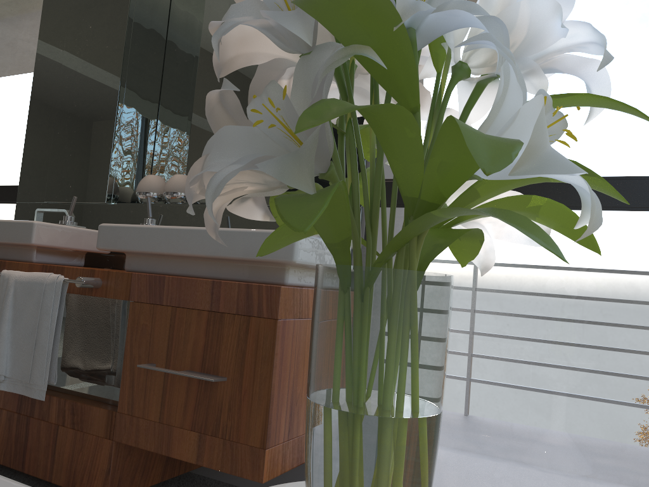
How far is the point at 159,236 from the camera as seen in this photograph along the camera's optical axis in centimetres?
169

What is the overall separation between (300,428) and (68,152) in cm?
171

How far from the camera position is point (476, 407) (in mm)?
3736

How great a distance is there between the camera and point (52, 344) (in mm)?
1635

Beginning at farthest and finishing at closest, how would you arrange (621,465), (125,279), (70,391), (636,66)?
(621,465)
(636,66)
(70,391)
(125,279)

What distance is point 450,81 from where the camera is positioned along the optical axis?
0.58 m

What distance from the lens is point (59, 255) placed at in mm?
2148

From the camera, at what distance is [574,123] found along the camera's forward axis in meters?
3.93

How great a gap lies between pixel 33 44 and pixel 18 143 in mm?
3710

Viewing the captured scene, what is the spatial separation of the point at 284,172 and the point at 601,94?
41 cm

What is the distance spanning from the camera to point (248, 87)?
209 cm

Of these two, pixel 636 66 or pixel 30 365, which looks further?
pixel 636 66

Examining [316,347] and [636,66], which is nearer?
[316,347]

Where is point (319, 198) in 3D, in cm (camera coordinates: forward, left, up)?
(42, 0, 3)

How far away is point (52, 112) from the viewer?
103 inches

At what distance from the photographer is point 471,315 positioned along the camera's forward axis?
7252 mm

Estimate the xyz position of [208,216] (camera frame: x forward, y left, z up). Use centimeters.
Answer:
(65, 13, 2)

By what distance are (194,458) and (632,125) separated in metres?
3.60

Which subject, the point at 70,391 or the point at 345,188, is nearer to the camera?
the point at 345,188

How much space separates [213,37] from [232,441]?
45.2 inches

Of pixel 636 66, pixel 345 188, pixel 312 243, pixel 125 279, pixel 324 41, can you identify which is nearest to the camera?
pixel 345 188

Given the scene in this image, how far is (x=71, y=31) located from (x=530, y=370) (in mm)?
3349

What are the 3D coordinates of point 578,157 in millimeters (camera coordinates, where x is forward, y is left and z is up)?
(3908, -1765, 558)
